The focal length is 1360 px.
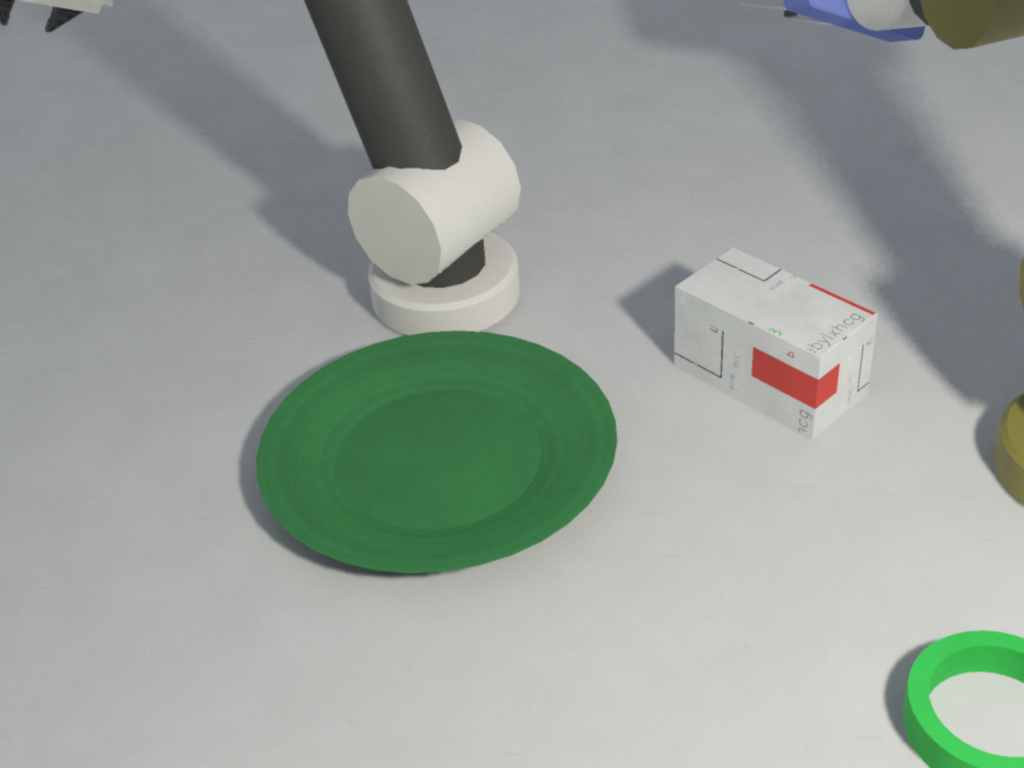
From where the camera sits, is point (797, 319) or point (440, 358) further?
point (440, 358)

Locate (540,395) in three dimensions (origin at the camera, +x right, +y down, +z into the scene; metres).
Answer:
(0.021, 0.009, 1.007)

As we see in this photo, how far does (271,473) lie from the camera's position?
0.95 meters

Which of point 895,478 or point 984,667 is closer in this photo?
point 984,667

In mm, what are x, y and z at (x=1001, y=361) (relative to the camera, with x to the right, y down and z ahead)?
(367, -17, 1017)

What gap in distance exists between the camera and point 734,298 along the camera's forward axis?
975 mm

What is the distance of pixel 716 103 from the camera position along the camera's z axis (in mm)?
1358

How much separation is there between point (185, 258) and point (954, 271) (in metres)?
0.66

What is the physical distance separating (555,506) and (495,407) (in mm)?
126

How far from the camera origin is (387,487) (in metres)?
0.95

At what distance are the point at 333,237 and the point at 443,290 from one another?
18.1 centimetres

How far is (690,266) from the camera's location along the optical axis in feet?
3.74

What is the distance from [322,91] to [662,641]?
81.9 cm

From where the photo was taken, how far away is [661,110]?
4.445ft

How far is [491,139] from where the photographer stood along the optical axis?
3.484 feet

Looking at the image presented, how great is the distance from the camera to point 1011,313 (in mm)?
1062

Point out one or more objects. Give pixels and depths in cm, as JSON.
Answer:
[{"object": "plate", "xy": [436, 451], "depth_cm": 97.5}]

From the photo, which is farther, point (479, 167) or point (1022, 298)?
point (479, 167)
